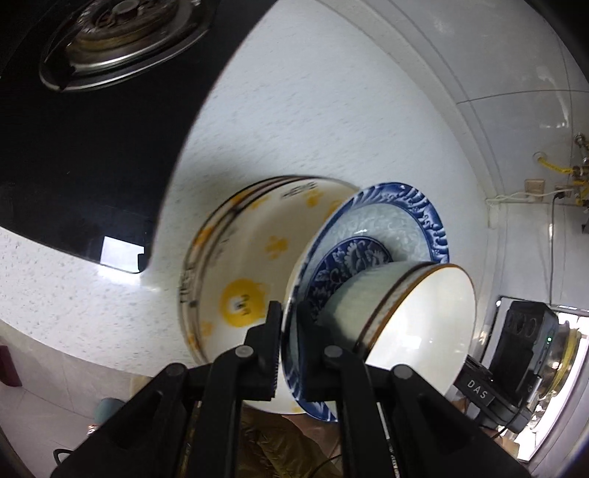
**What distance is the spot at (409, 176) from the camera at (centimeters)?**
Approx. 31.5 cm

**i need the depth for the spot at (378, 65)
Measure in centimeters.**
Approx. 27.0 cm

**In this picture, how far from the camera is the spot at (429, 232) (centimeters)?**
Approx. 17.3 cm

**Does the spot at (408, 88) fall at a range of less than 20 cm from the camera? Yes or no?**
No

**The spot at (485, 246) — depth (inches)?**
Approx. 24.4 in

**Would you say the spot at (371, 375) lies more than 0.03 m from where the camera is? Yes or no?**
Yes

